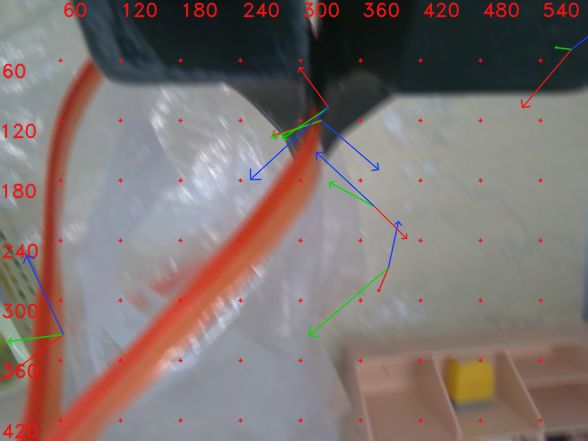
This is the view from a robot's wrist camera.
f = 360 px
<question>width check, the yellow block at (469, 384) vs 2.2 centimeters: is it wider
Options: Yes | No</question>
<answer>Yes</answer>
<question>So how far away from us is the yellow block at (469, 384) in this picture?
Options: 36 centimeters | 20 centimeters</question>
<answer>36 centimeters</answer>
